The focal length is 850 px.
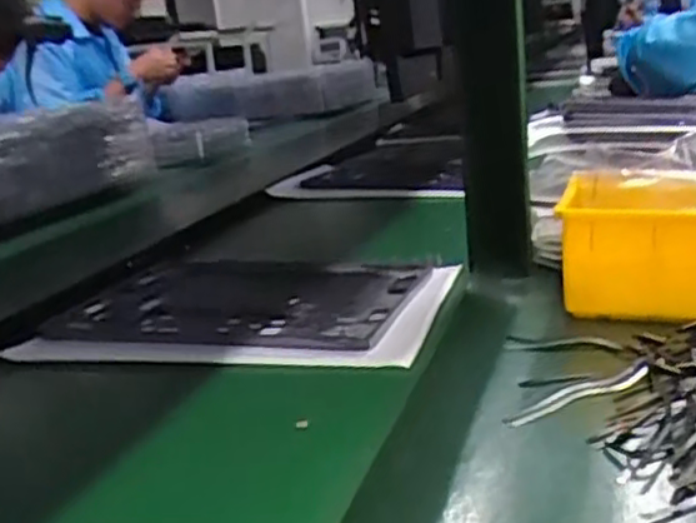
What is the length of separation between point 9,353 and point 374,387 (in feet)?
0.85

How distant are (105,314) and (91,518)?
28.5 centimetres

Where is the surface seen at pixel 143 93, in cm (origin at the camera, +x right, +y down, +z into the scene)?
(-47.1, -38.7, 197.2)

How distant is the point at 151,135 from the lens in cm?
124.1

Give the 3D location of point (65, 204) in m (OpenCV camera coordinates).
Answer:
(-0.342, -0.069, 1.042)

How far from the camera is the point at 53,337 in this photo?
1.986ft

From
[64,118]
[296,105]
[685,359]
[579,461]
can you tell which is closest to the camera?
[579,461]

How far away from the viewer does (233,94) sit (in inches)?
74.31

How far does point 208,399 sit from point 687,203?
1.131 ft

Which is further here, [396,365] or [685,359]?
[396,365]

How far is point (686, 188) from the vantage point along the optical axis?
21.67 inches

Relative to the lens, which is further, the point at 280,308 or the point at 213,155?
the point at 213,155

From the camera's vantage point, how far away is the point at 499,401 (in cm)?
42.9

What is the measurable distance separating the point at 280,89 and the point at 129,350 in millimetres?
1328

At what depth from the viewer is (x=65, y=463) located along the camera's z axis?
19.95 inches

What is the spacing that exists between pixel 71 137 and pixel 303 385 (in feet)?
2.26

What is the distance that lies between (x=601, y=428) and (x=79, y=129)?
86.8 cm

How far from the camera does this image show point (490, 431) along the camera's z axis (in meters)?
0.40

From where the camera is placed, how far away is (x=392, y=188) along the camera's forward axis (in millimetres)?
1007

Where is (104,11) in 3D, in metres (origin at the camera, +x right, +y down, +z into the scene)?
(-0.525, -0.538, 1.849)

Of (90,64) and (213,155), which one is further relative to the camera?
(90,64)

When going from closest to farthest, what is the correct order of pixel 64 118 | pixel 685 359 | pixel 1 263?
pixel 685 359 < pixel 1 263 < pixel 64 118

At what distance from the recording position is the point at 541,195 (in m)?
0.63
